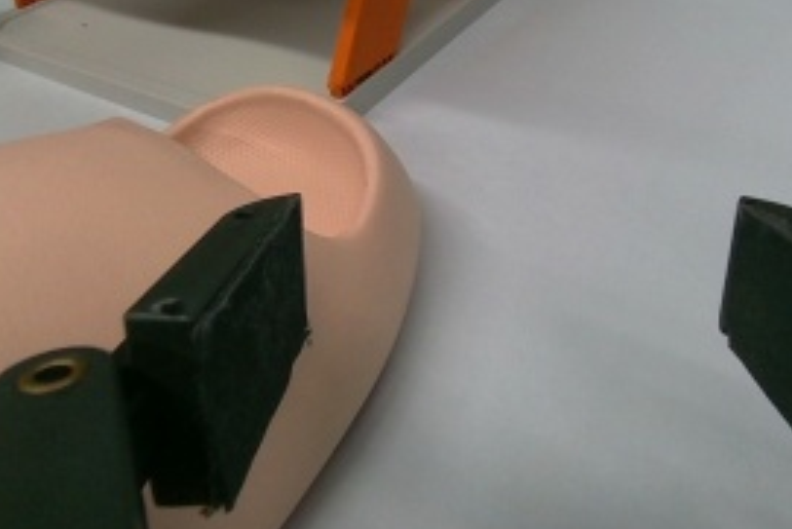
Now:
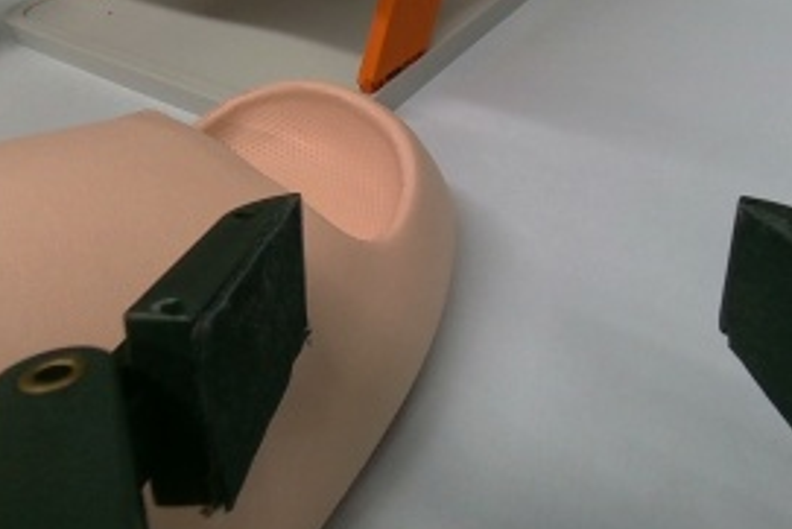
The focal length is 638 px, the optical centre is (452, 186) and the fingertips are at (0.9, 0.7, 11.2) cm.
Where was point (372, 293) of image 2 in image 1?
[337, 287]
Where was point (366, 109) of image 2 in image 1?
[332, 112]
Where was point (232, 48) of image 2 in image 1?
[205, 57]
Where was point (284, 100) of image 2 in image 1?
[253, 106]
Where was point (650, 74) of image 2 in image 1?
[618, 73]
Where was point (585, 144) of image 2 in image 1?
[554, 142]
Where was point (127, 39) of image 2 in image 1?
[101, 51]
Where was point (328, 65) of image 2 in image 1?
[299, 71]
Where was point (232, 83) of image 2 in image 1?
[205, 91]
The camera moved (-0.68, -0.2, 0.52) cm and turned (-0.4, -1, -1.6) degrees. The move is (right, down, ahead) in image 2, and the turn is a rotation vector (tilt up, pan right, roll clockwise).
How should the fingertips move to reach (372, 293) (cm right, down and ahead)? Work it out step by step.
Same point in image 1: (337, 287)
Lens distortion: small
Corrected for the turn = (337, 287) rotated by (0.4, 1, 1.6) degrees = (346, 279)
Parallax in x = 346 - 372 = -26 px
Pixels from centre = 346 - 452 = -106 px
Depth = (focal length · move right - pixels from centre · move ahead) / parallax = (638 · (-0.68) - (-106) · 0.52) / (-26) = (-433.84 - (-55.12)) / (-26) = -378.72 / (-26) = 14.6 cm
Right of the camera = (x - centre x) · depth / focal length = (372 - 452) · 14.6 / 638 = -1.8 cm
Down from the camera = (y - centre y) · depth / focal length = (293 - 186) · 14.6 / 638 = 2.4 cm
From the fingertips = (right, down, depth) - fingertips = (-1.8, 2.4, 14.6) - (0.9, 0.7, 11.2) = (-2.7, 1.7, 3.4) cm
Between the fingers? no
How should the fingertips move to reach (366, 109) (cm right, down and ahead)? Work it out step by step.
Same point in image 1: (332, 112)
Lens distortion: small
Corrected for the turn = (332, 112) rotated by (0.4, 1, 1.6) degrees = (346, 105)
Parallax in x = 346 - 366 = -20 px
Pixels from centre = 346 - 452 = -106 px
Depth = (focal length · move right - pixels from centre · move ahead) / parallax = (638 · (-0.68) - (-106) · 0.52) / (-20) = (-433.84 - (-55.12)) / (-20) = -378.72 / (-20) = 18.9 cm
Right of the camera = (x - centre x) · depth / focal length = (366 - 452) · 18.9 / 638 = -2.5 cm
Down from the camera = (y - centre y) · depth / focal length = (109 - 186) · 18.9 / 638 = -2.3 cm
From the fingertips = (right, down, depth) - fingertips = (-2.5, -2.3, 18.9) - (0.9, 0.7, 11.2) = (-3.4, -3.0, 7.7) cm
Between the fingers? no
